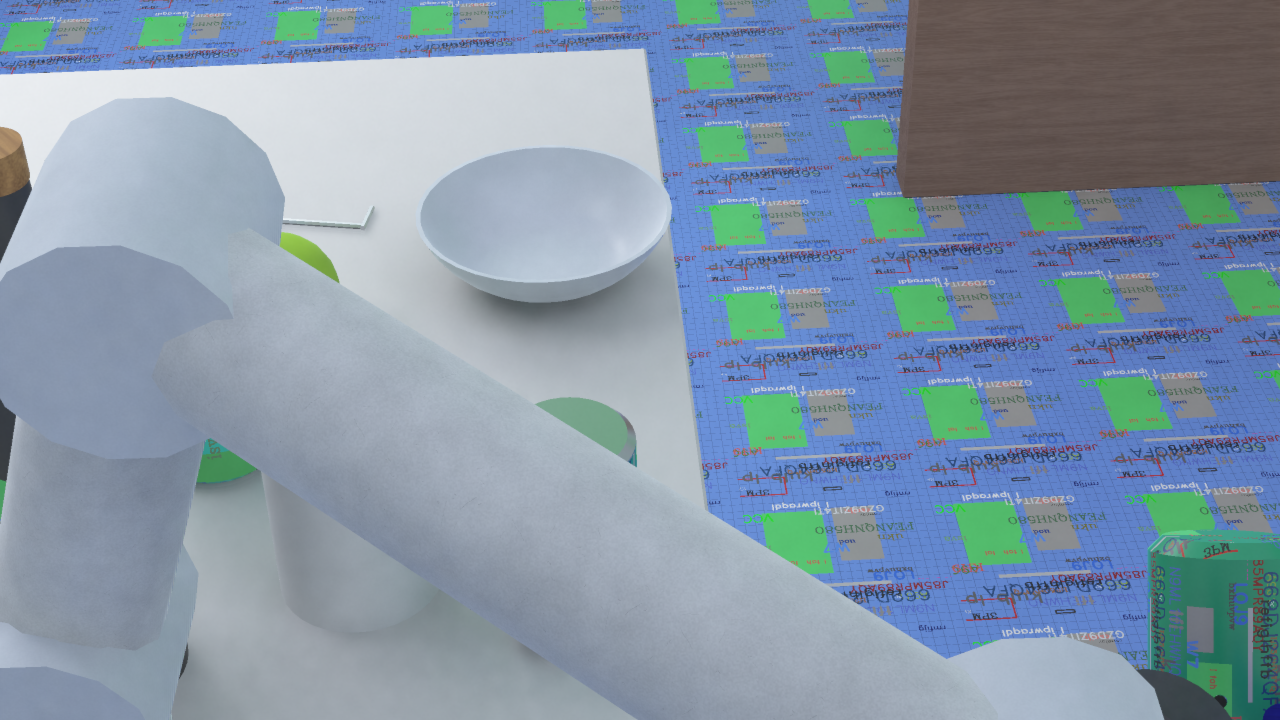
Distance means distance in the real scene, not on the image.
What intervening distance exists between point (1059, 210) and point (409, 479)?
2417mm

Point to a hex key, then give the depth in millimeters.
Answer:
(332, 223), 1306 millimeters

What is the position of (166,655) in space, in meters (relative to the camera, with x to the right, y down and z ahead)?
(-0.185, 0.115, 0.764)

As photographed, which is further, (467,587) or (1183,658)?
(1183,658)

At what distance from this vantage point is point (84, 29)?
3415 mm

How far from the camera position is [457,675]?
0.976 meters

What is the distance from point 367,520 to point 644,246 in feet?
2.137

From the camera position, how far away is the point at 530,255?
1.271 meters

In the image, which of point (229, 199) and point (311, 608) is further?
point (311, 608)

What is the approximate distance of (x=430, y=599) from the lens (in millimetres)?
1018

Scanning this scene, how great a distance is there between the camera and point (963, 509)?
2.368 metres

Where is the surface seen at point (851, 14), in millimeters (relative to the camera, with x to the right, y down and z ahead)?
(370, -604, 3422)

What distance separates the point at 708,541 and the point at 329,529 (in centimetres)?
40.8

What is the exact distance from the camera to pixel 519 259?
1.267 m

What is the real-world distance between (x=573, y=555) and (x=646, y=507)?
0.027 metres

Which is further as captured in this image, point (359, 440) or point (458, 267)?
point (458, 267)

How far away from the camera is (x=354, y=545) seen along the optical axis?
0.966 metres

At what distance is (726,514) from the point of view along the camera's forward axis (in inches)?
93.15
